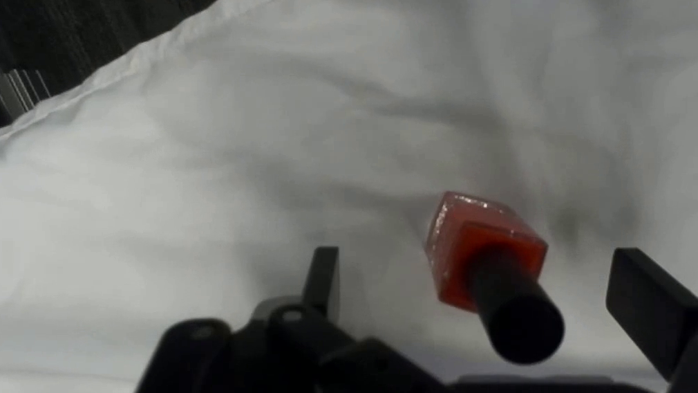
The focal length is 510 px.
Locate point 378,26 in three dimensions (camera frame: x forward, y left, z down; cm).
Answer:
(17.2, -1.0, -5.8)

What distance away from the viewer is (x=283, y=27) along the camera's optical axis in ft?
0.571

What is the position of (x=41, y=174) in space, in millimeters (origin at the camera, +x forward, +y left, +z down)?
(194, 113, -8)

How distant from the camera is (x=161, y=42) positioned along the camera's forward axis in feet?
0.589

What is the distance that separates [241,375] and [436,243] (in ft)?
0.269

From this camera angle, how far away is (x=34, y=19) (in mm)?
1044

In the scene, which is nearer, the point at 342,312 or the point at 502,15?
the point at 502,15

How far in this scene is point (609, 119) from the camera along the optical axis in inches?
6.83

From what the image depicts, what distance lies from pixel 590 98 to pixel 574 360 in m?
0.102

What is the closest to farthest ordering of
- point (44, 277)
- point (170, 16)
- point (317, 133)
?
point (317, 133)
point (44, 277)
point (170, 16)

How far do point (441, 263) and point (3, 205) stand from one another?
16.4 cm

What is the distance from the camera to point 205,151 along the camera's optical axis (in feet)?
0.614

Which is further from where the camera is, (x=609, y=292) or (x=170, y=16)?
(x=170, y=16)

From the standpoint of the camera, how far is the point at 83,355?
8.30 inches

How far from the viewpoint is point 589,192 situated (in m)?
0.180

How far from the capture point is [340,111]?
7.08 inches

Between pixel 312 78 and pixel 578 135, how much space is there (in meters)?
0.096
